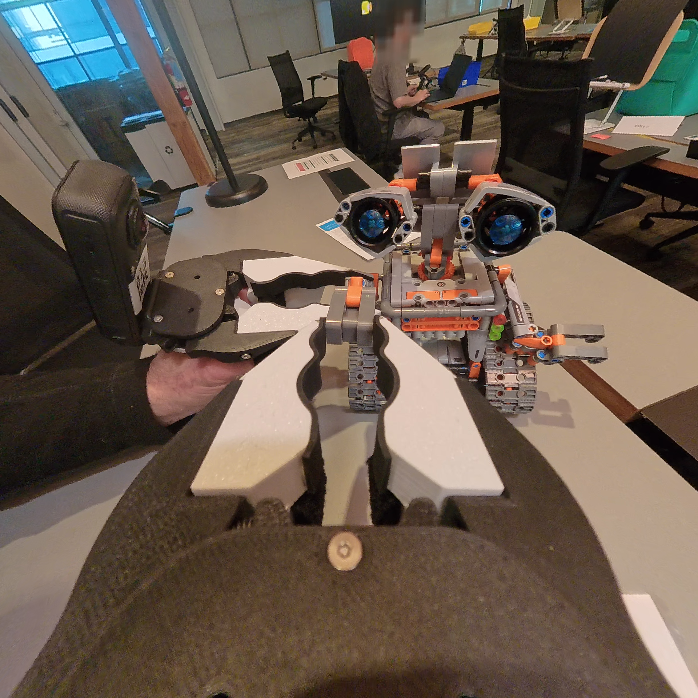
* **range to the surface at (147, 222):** 17.2 centimeters
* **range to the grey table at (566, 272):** 37.7 centimeters
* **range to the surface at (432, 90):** 264.9 centimeters
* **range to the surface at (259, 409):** 8.2 centimeters
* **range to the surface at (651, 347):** 28.9 centimeters
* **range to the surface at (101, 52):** 400.1 centimeters
